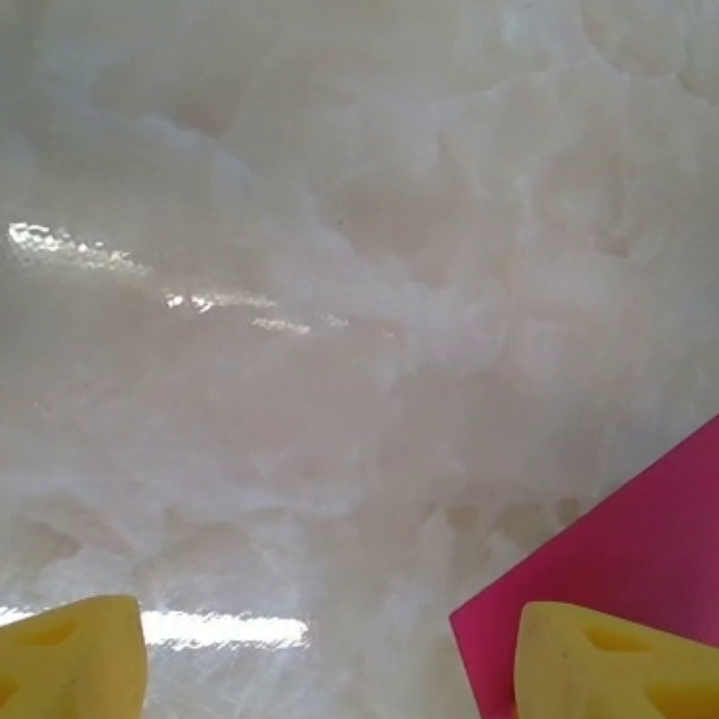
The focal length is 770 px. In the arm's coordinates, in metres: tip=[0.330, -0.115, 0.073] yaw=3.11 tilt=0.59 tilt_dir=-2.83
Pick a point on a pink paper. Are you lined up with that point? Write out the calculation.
Pink paper: at (712, 539)
Going straight down, the gripper lands at: (156, 463)
Error right in the image ~ 0.175 m
Error up in the image ~ -0.062 m
Image right, in the arm's axes = (cos(yaw), sin(yaw)) = (cos(3.11), sin(3.11)) = (-1.000, 0.032)
Image up, in the arm's axes = (-sin(yaw), cos(yaw)) = (-0.032, -1.000)
Move = error right * image right + error up * image up = 0.175 * (-1.000, 0.032) + (-0.062) * (-0.032, -1.000) = (-0.173, 0.068) m
New position = tip + move = (0.330, -0.115) + (-0.173, 0.068) = (0.157, -0.047) m
Length of the move = sqrt((-0.173)**2 + 0.068**2) = 0.186 m
Lined up (within 0.02 m)? 0.186 >= 0.02, so no
